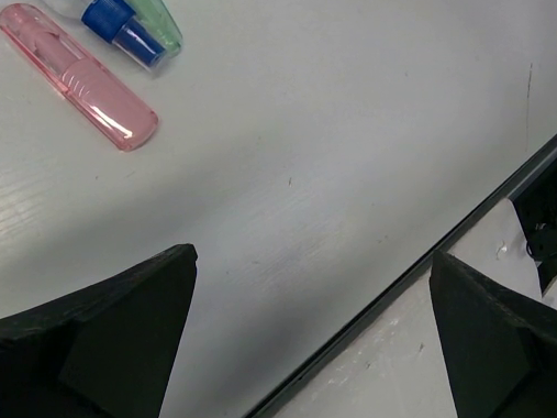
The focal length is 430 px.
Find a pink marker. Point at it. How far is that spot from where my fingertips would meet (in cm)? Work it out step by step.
Where the fingertips would meet: pixel (309, 258), depth ≈ 14.9 cm
Pink marker: pixel (87, 84), depth ≈ 21.6 cm
Ahead = object depth - fingertip depth = 21.6 - 14.9 = 6.7 cm
Right of the fingertips ≈ -11.5 cm
Down from the fingertips ≈ -8.0 cm
Distance = sqrt(ahead^2 + right^2 + down^2) = sqrt(6.7^2 + (-11.5)^2 + (-8.0)^2) = 15.5 cm
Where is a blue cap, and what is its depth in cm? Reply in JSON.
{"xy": [109, 15], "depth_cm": 21.6}
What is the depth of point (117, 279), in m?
0.108
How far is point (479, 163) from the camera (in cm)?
40.7
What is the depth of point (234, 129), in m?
0.272
